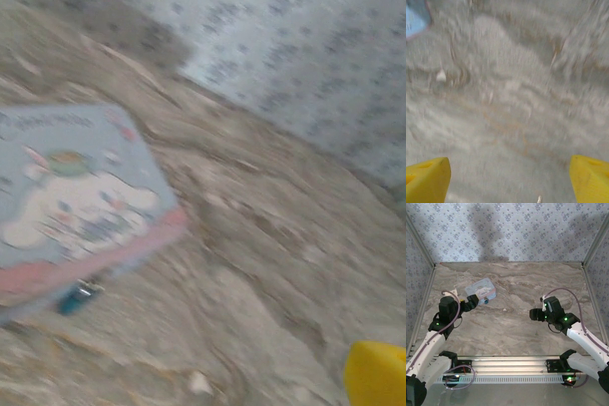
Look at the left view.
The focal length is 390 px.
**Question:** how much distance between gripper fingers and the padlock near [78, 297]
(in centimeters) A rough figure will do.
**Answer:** 20 cm

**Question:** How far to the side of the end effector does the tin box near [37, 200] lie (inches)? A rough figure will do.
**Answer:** Left by 3 in

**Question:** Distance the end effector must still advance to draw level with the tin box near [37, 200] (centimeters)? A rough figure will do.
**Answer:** 16 cm

